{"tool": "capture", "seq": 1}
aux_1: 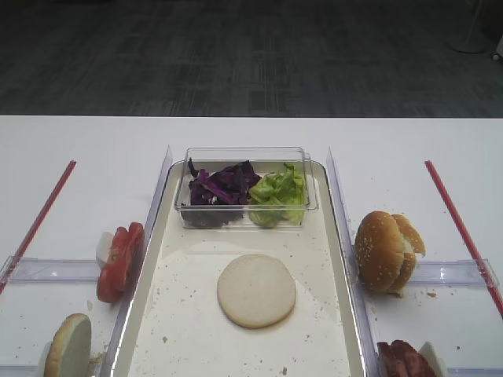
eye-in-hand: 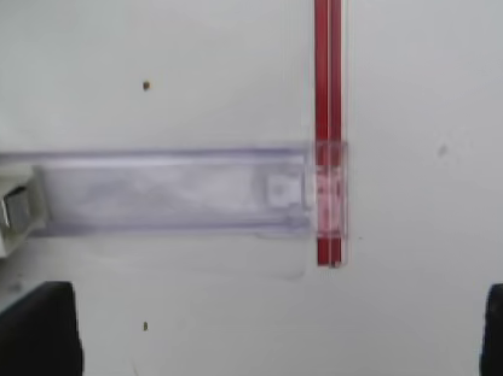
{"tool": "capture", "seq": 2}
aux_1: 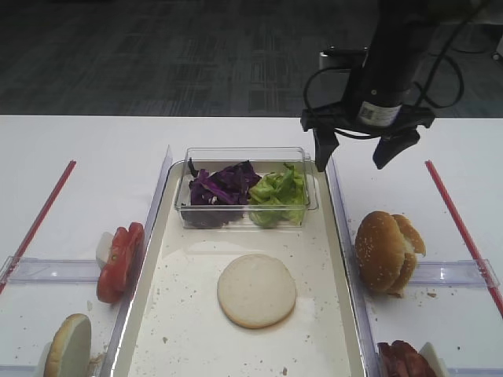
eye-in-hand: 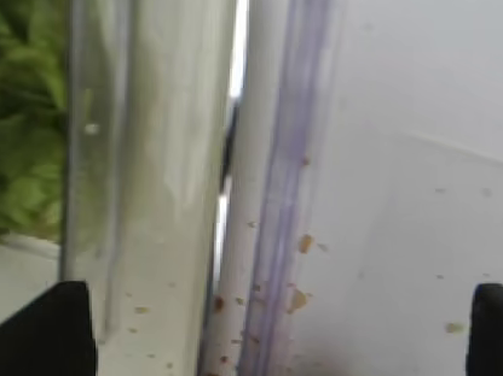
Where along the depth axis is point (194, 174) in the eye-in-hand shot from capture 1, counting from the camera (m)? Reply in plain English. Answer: Its depth is about 0.233 m.
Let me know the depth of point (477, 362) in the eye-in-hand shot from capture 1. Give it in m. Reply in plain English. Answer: That's 0.251 m.
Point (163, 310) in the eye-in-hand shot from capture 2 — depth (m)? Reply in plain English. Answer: It's 0.229 m away.
